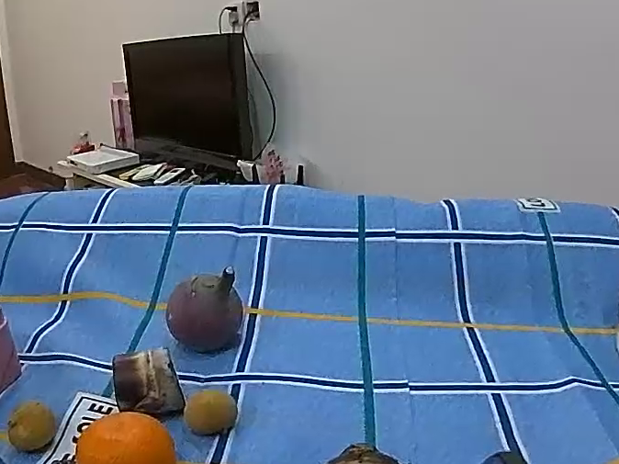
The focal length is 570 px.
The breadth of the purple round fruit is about 50 mm.
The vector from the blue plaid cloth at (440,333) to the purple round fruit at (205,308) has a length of 159 mm.
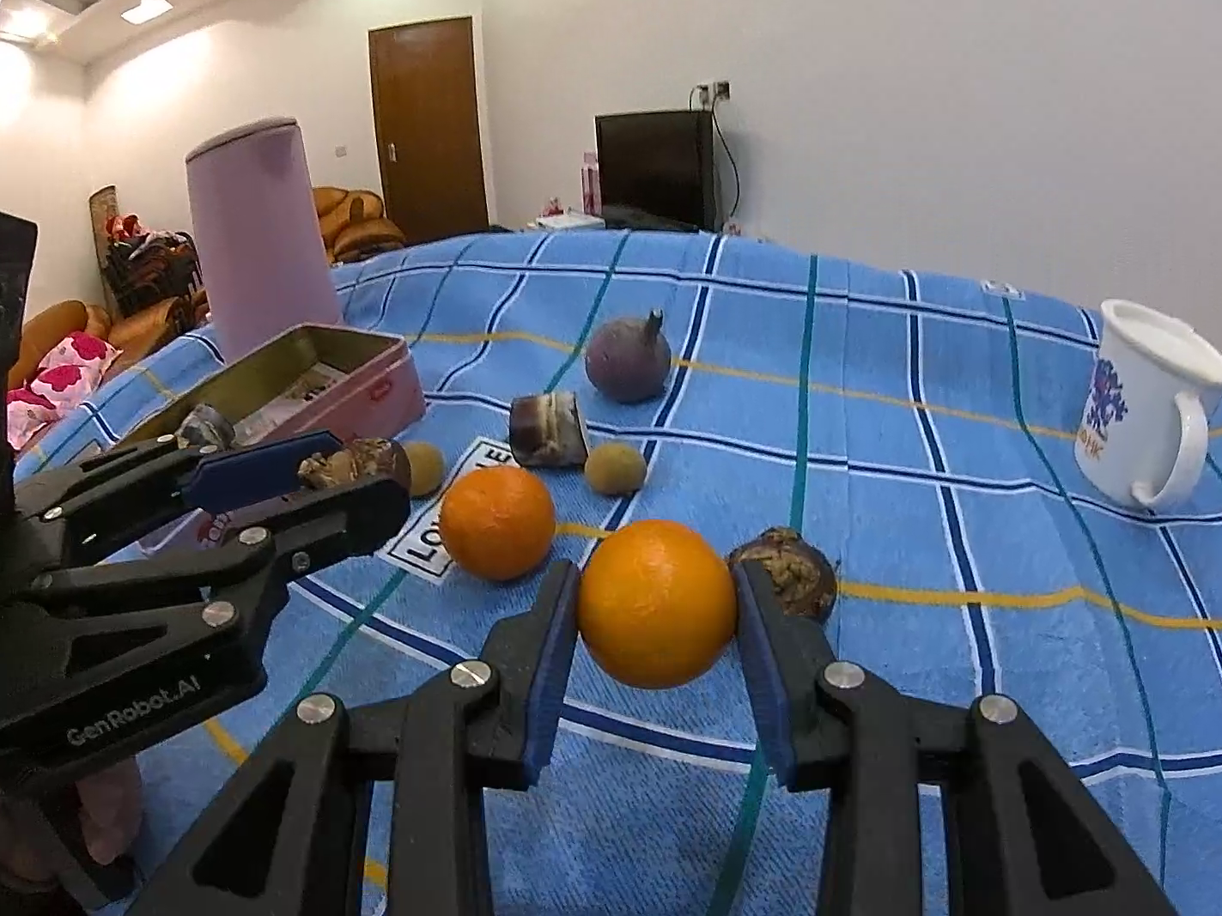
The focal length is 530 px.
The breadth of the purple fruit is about 49 mm.
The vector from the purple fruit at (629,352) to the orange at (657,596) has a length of 206 mm.
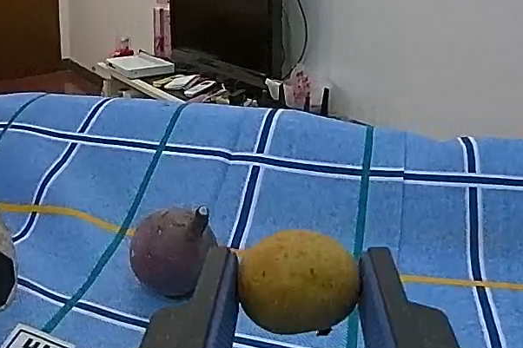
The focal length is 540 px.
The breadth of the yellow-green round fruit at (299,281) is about 26 mm.
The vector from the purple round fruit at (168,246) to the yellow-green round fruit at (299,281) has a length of 186 mm.
